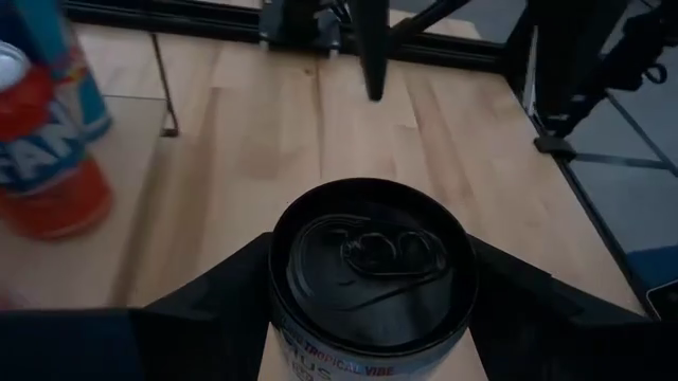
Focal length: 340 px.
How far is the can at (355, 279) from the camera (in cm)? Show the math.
Real size ≈ 5.3 cm
Edges: (270, 279), (477, 279)
Apparent size = 477 - 270 = 207 px
Depth = focal length · real size / apparent size = 340 · 5.3 / 207 = 8.7 cm
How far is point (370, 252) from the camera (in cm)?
8.9
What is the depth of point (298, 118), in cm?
44.6
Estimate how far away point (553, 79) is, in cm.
11.6
